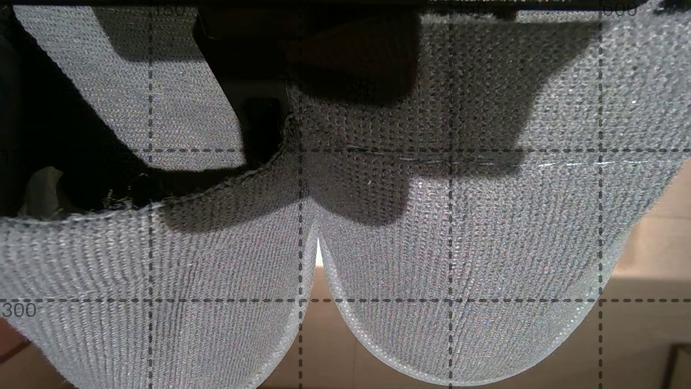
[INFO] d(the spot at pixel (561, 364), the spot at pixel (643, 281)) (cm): 22.1
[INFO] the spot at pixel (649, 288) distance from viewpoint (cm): 65.2
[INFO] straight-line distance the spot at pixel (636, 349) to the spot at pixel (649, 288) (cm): 12.7
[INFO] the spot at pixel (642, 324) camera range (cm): 66.4
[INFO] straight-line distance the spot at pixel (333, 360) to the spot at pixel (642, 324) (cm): 59.9
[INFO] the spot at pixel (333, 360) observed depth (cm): 66.7
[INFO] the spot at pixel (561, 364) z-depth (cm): 67.5
